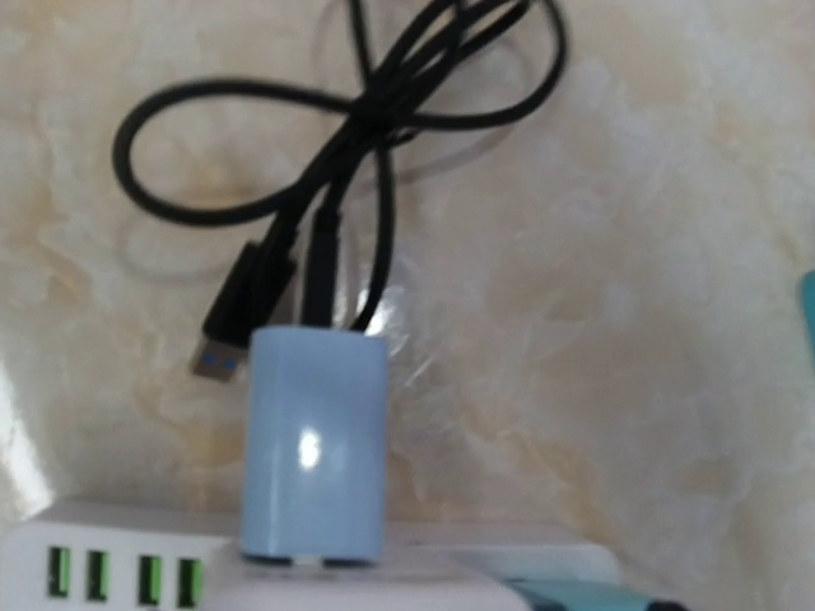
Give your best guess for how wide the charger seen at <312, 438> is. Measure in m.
That'd be about 0.026 meters.

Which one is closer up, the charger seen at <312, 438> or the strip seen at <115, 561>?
Looks like the charger.

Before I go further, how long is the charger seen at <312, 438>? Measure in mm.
It's 42 millimeters long.

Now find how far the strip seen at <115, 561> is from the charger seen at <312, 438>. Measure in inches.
I get 2.6 inches.

